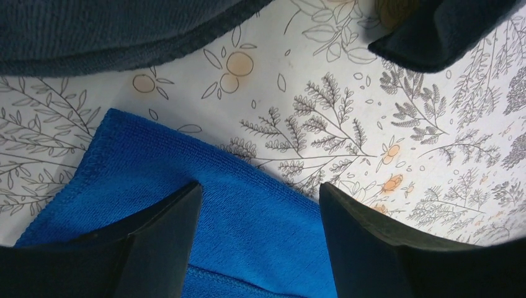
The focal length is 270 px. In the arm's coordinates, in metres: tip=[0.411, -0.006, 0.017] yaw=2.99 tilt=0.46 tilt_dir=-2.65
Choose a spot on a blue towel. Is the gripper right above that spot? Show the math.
Blue towel: at (260, 254)
Going straight down, the gripper lands at: (255, 179)
Gap right in the image ~ 0.002 m
Gap up in the image ~ -0.070 m
Image right, in the arm's axes = (cos(yaw), sin(yaw)) = (cos(2.99), sin(2.99)) = (-0.989, 0.151)
Image up, in the arm's axes = (-sin(yaw), cos(yaw)) = (-0.151, -0.989)
Move = gap right * image right + gap up * image up = 0.002 * (-0.989, 0.151) + (-0.070) * (-0.151, -0.989) = (0.009, 0.070) m
New position = tip + move = (0.411, -0.006) + (0.009, 0.070) = (0.420, 0.064) m
Length of the move = sqrt(0.009**2 + 0.070**2) = 0.071 m
Lined up (within 0.02 m)? 0.071 >= 0.02, so no
